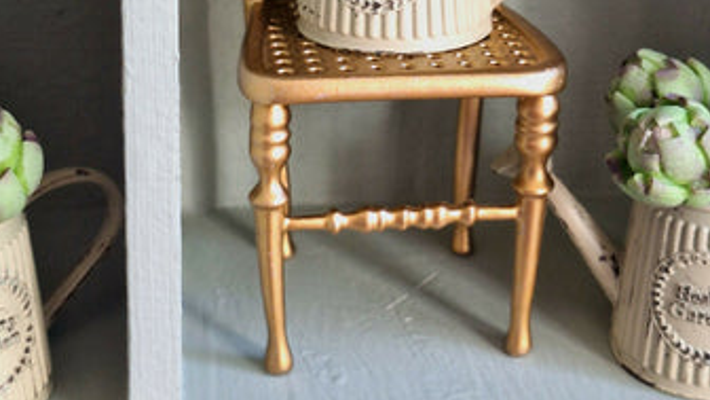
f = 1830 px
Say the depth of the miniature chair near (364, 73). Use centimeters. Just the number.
20.9
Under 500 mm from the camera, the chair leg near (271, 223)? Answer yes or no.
Yes
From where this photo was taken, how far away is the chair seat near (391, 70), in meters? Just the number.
0.210
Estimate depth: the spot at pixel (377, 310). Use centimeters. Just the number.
23.3
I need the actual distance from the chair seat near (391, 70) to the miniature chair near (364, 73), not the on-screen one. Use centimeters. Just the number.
0.3
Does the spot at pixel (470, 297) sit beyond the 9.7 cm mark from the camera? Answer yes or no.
Yes
